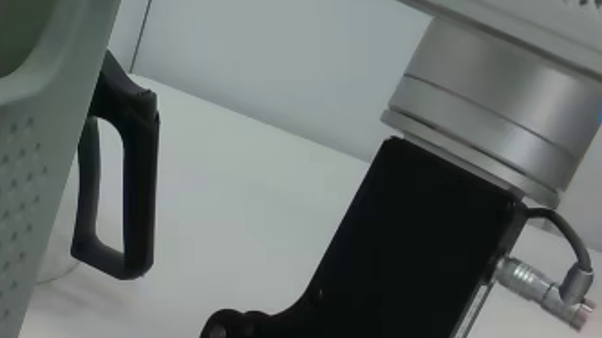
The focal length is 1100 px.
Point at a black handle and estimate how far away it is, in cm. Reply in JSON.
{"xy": [122, 102], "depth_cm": 50.0}
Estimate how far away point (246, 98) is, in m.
0.949
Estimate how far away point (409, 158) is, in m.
0.316
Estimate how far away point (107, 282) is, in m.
0.556
